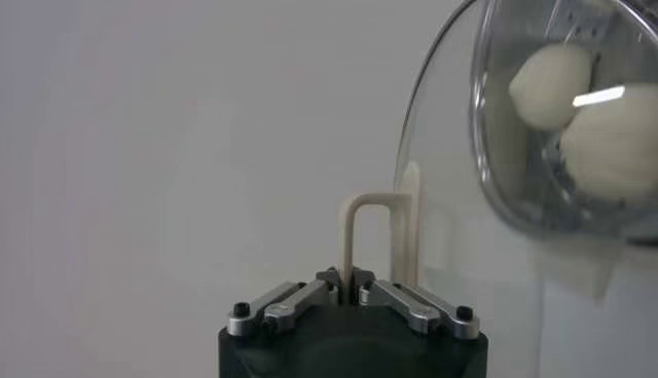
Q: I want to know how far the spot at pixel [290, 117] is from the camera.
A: About 0.597 m
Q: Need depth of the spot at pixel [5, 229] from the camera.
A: About 0.640 m
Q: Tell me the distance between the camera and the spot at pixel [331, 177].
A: About 0.596 m
